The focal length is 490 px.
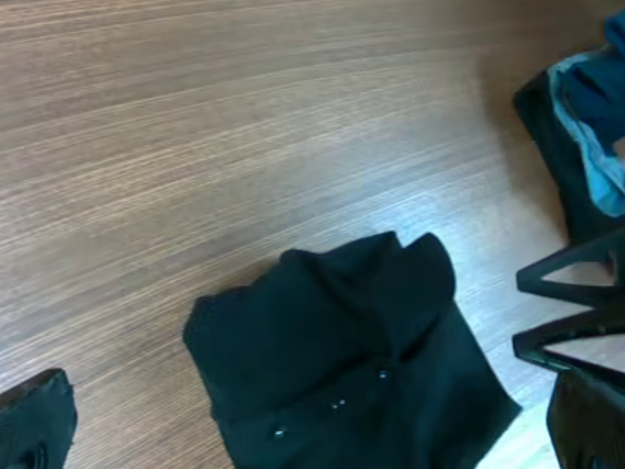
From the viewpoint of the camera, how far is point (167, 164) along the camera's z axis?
0.372 meters

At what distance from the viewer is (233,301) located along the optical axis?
0.352 m

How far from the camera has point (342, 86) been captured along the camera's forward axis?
0.450 m

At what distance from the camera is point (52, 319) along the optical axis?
1.055ft

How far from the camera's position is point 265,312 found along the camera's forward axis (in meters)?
0.341

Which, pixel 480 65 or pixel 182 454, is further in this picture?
pixel 480 65

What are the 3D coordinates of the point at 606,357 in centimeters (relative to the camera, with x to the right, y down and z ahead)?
(30.4, 12.7, 50.6)

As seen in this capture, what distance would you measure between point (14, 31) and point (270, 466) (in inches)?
14.10

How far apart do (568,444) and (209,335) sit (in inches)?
10.93

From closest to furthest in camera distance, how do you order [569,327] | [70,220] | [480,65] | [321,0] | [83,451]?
[569,327]
[83,451]
[70,220]
[321,0]
[480,65]

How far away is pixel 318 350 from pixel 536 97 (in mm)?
373

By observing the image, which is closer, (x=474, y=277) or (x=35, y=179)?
(x=35, y=179)

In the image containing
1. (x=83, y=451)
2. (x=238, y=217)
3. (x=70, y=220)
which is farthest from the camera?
(x=238, y=217)

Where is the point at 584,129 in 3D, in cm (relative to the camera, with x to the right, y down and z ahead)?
(27.8, -10.8, 49.4)

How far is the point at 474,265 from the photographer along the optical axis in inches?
18.29

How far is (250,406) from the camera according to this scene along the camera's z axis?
331 millimetres

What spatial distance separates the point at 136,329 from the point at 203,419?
7.8cm

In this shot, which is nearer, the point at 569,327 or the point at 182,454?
the point at 569,327

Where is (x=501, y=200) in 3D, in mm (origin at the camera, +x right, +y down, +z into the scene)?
(192, -35, 496)

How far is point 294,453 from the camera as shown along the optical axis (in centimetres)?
33.9

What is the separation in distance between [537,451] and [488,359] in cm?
9.6

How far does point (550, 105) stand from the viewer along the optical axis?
1.676 feet

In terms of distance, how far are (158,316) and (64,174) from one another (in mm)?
119
